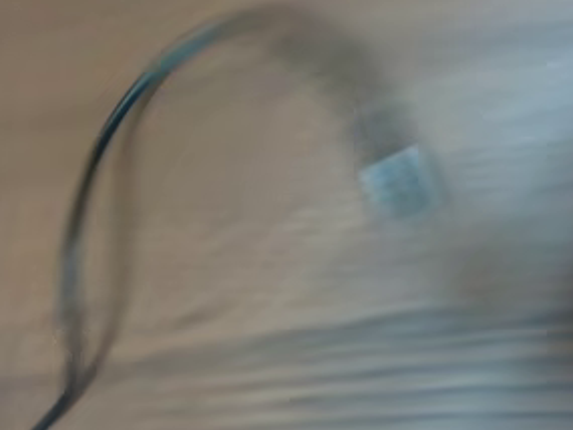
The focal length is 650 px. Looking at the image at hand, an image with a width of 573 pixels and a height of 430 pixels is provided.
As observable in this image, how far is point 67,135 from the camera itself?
0.30m

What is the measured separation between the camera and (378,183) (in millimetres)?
234

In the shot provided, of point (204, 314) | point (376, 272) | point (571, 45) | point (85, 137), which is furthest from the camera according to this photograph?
point (85, 137)

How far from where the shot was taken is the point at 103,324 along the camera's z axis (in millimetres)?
292

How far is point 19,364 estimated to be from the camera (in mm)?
314

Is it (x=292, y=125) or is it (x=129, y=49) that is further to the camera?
(x=129, y=49)

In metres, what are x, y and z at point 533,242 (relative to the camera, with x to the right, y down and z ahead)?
(0.080, 0.009, 0.213)

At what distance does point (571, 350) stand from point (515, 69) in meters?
0.09

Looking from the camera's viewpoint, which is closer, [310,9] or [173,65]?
[310,9]

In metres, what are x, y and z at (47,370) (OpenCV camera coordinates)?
(-0.111, 0.072, 0.307)

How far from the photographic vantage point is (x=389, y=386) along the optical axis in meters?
0.24

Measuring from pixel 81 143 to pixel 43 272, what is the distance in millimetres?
64

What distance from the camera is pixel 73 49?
11.56 inches

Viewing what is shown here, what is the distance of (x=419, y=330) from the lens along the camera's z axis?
0.755ft

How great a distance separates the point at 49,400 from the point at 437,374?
18.2 centimetres

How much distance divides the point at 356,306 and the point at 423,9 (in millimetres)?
109

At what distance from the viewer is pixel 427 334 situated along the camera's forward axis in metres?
0.23
